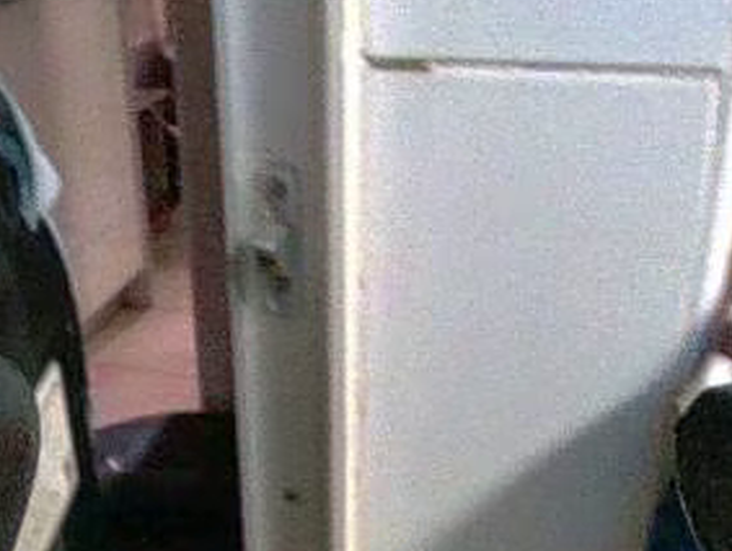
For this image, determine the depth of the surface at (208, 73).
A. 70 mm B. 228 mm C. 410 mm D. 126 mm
C

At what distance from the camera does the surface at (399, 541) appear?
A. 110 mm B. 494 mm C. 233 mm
B

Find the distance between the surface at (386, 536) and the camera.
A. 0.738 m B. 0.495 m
B

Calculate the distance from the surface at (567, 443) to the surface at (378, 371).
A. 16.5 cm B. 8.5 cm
B

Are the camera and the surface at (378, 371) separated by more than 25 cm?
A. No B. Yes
B

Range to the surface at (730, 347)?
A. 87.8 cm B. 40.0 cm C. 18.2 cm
B

